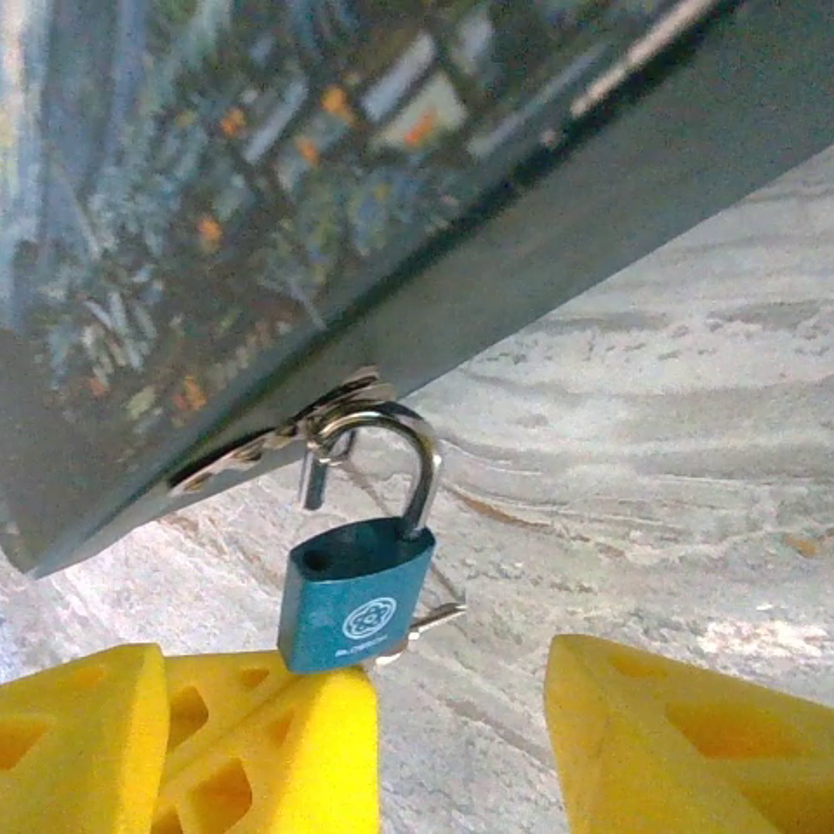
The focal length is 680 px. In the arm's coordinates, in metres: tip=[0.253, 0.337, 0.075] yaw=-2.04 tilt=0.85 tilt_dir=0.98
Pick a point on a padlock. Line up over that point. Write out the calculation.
Padlock: at (357, 574)
Going straight down, the gripper lands at: (580, 531)
Gap right in the image ≈ -0.011 m
Gap up in the image ≈ 0.007 m, ignoring height (the point only appears below the landing spot because of the viewpoint)
Image right, in the arm's axes = (cos(yaw), sin(yaw)) = (cos(-2.04), sin(-2.04)) = (-0.452, -0.892)
Image up, in the arm's axes = (-sin(yaw), cos(yaw)) = (0.892, -0.452)
Move = gap right × image right + gap up × image up = -0.011 × (-0.452, -0.892) + 0.007 × (0.892, -0.452) = (0.011, 0.007) m
New position = tip + move = (0.253, 0.337) + (0.011, 0.007) = (0.264, 0.344) m
Length of the move = √(0.011² + 0.007²) = 0.013 m
Lined up to begin with (within 0.02 m)? 0.013 < 0.02, so yes
